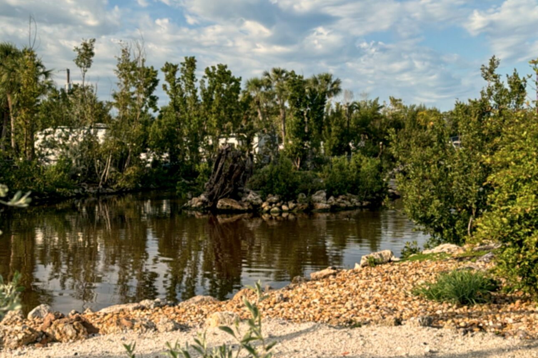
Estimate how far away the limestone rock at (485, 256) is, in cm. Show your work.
Edges: (476, 261), (492, 252)
Physical span ≈ 32.5 cm
Span in pixels = √((492 - 476)² + (261 - 252)²) = 18 px
Focal length ≈ 510 px
Depth = focal length · physical span / span in pixels = 510 · 32.5 / 18 = 920.8 cm
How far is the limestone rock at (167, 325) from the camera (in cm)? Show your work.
Edges: (156, 328), (178, 324)
Physical span ≈ 28.4 cm
Span in pixels = √((178 - 156)² + (328 - 324)²) = 22 px
Depth = focal length · physical span / span in pixels = 510 · 28.4 / 22 = 658.4 cm
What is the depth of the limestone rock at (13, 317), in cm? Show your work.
Edges: (0, 321), (23, 316)
Physical span ≈ 36.5 cm
Span in pixels = √((23 - 0)² + (321 - 316)²) = 24 px
Depth = focal length · physical span / span in pixels = 510 · 36.5 / 24 = 775.6 cm
